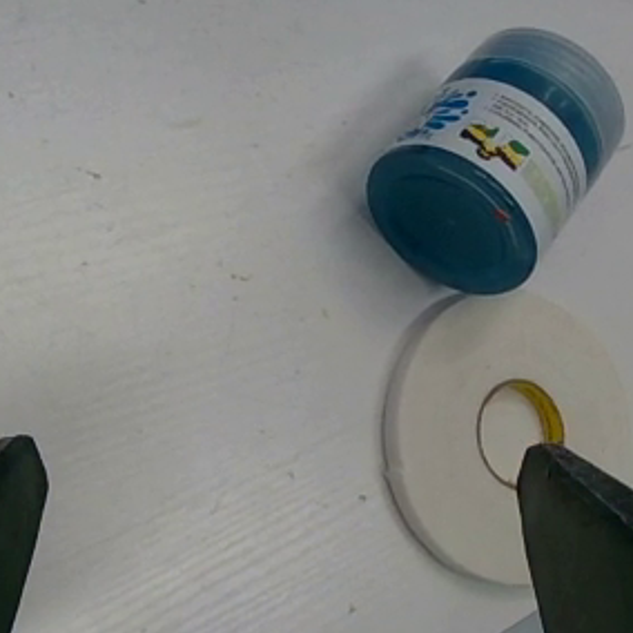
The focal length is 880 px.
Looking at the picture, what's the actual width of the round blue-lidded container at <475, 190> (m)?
0.058 metres, roughly.
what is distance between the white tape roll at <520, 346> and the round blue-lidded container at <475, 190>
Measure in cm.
It comes to 8.3 centimetres.
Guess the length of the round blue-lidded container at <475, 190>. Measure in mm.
About 92 millimetres.
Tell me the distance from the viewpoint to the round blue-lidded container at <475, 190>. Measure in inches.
About 10.7 inches from the camera.
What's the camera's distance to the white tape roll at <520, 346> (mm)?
About 334 millimetres from the camera.
